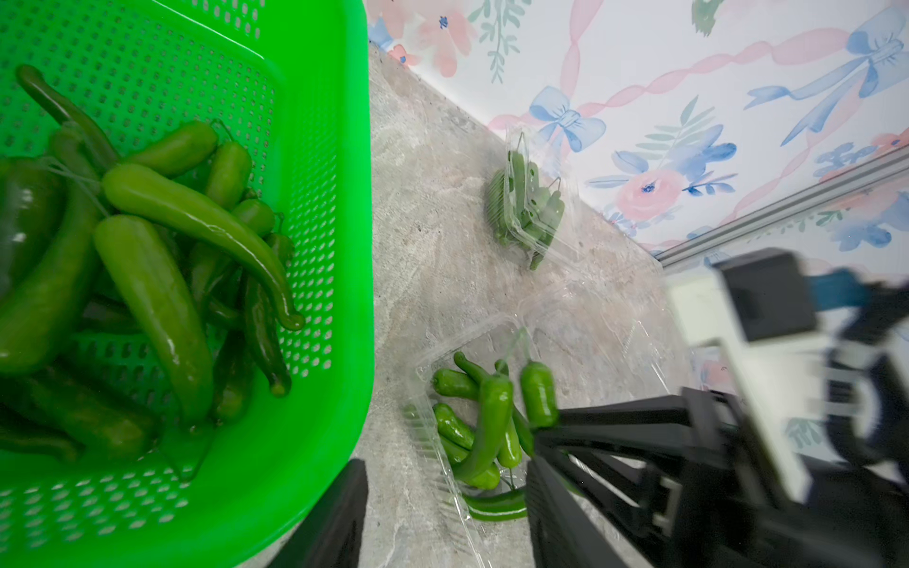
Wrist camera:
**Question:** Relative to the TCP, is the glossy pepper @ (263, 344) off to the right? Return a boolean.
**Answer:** false

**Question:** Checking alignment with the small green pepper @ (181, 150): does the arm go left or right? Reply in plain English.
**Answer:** Left.

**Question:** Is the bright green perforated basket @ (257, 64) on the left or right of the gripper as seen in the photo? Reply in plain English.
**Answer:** Left, that's it.

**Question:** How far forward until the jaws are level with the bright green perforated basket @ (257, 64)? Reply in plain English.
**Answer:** Still 27.2 centimeters.

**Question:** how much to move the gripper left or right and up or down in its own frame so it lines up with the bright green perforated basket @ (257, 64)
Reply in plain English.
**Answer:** Move the gripper 16.8 centimeters to the left and 12.8 centimeters up.

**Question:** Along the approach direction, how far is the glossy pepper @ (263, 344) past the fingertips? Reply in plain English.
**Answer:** That'd be 8.4 centimeters.

